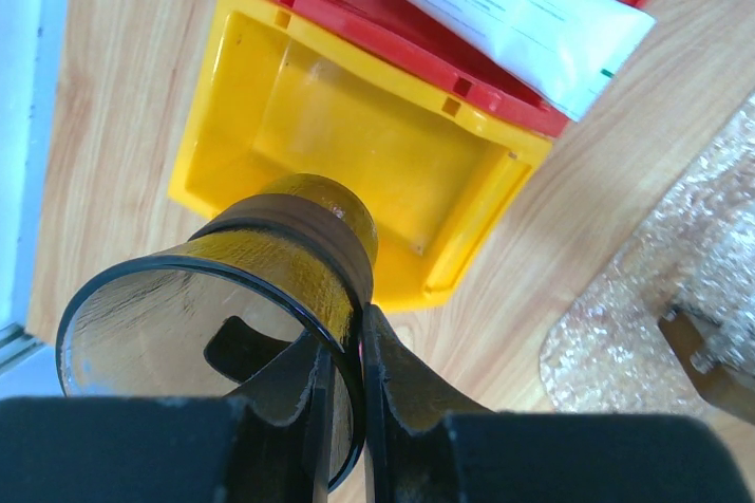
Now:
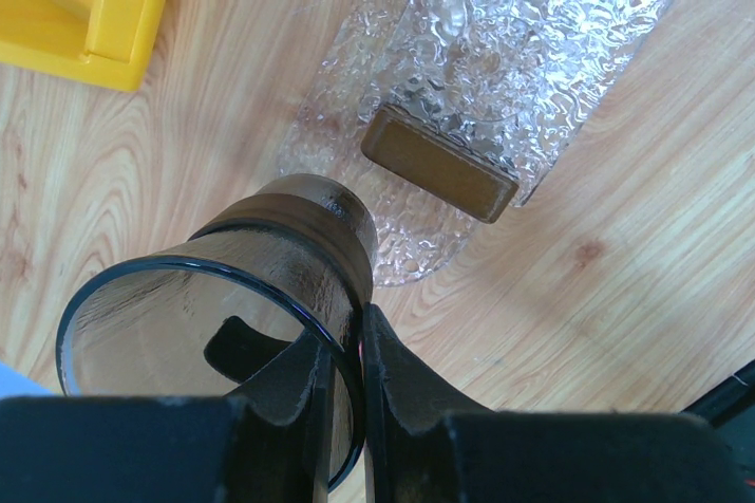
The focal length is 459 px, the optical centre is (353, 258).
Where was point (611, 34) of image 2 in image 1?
out of view
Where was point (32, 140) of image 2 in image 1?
hidden
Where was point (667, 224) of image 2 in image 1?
out of view
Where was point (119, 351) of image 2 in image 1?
moved
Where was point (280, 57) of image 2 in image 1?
[559, 268]
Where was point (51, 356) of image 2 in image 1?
hidden
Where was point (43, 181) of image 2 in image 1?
hidden
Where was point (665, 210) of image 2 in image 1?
out of view
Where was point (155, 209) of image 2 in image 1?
hidden
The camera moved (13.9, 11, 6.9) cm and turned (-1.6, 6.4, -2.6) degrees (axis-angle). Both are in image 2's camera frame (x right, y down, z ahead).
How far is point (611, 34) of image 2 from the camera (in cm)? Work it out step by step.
Same point in image 1: out of view, so can't triangulate
Estimated depth ≈ 20.8 cm
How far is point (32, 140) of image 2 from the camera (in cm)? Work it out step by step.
Same point in image 1: hidden, so can't triangulate
Estimated depth ≈ 29.2 cm
